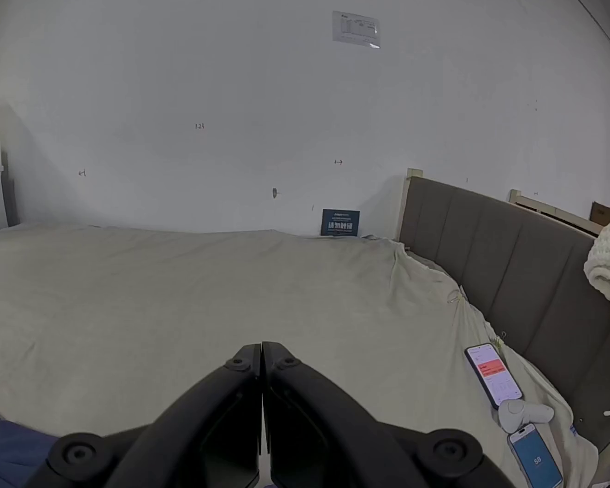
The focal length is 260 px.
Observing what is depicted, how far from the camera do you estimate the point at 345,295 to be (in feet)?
2.242

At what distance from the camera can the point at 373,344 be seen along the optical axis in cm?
51.1

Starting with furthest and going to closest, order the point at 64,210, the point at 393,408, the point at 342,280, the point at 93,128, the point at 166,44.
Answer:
the point at 64,210
the point at 93,128
the point at 166,44
the point at 342,280
the point at 393,408

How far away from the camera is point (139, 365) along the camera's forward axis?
1.209 ft

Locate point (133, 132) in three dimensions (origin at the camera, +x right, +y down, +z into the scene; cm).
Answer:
(-75.7, -50.0, 92.7)

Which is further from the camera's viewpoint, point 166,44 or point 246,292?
point 166,44

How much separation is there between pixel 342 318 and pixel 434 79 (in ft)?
3.908

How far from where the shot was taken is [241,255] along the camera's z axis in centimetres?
86.7

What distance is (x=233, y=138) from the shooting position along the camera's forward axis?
1.016m

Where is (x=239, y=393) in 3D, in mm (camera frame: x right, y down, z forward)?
(-19, 48, 72)

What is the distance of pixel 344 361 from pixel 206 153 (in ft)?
3.159

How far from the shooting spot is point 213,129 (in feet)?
3.248

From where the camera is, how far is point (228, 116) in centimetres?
98.0

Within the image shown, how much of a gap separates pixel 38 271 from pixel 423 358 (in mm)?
1074

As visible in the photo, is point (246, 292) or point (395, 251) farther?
point (395, 251)

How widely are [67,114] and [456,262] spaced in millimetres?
1781

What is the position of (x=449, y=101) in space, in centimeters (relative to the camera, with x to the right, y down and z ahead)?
(75.3, -69.2, 106.9)

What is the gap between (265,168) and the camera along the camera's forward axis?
1082 millimetres

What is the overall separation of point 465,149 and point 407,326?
1.081 meters

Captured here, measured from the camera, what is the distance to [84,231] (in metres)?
0.873

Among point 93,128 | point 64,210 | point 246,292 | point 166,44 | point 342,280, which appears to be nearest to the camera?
point 246,292

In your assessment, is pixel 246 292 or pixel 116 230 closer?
pixel 246 292

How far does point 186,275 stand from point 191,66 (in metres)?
0.886
